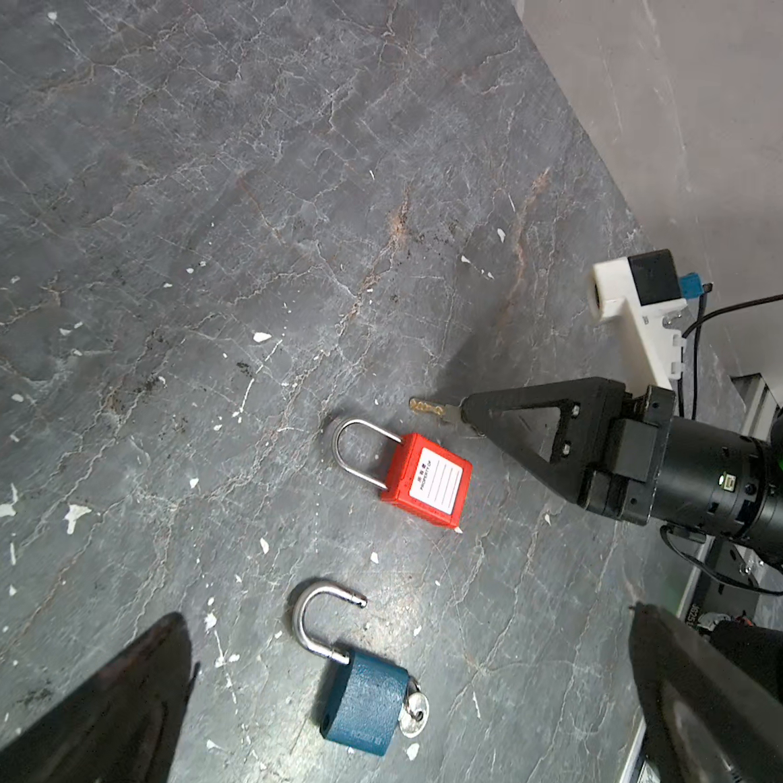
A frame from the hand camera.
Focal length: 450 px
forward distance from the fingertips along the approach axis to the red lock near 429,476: 15.0cm
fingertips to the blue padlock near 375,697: 16.6cm
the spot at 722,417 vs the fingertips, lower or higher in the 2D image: higher
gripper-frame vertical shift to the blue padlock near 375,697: down: 14.7cm
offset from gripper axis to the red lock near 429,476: right: 1.0cm and down: 7.4cm
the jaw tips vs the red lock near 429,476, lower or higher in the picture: lower
